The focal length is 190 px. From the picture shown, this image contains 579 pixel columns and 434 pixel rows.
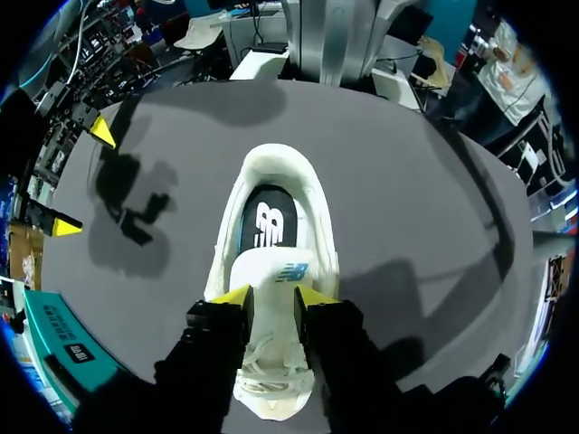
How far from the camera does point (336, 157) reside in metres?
0.257

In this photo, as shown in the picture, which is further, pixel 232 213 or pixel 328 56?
pixel 328 56

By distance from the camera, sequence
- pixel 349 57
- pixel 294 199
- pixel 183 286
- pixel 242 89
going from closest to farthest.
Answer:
pixel 294 199
pixel 183 286
pixel 242 89
pixel 349 57

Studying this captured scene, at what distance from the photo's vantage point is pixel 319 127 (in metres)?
0.274

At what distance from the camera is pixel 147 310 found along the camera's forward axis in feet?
0.672

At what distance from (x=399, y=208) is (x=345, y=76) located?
0.569 metres

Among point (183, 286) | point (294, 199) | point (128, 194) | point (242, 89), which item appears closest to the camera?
point (294, 199)

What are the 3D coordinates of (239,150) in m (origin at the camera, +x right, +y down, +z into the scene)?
(-0.064, -0.097, 0.268)

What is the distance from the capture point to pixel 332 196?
0.241m

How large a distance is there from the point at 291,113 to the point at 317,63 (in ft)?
1.464

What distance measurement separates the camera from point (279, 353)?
0.120m

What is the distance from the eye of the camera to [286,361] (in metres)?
0.116

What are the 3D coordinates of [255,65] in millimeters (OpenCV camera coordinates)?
(-121, -683, 666)

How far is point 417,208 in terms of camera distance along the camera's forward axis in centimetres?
23.0

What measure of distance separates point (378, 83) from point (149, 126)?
859 mm

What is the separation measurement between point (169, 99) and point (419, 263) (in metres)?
0.572

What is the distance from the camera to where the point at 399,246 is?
0.714ft

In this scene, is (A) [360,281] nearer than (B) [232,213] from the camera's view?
No

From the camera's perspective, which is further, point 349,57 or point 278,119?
point 349,57

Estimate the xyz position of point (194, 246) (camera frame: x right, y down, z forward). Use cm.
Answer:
(-11.4, 4.0, 23.0)

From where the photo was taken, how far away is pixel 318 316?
0.081 metres

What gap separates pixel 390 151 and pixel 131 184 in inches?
17.61

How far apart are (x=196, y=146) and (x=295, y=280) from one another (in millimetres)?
263
